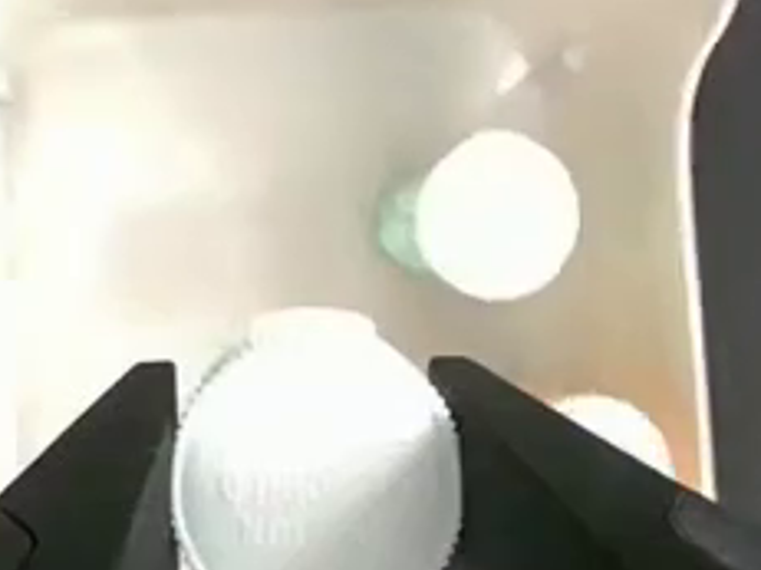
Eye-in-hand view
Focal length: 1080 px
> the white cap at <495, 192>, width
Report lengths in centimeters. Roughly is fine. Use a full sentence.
A gripper closing on the white cap at <495, 192> needs an opening of about 3 cm.
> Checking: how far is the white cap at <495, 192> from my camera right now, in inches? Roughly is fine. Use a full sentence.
The depth of the white cap at <495, 192> is 7 in.
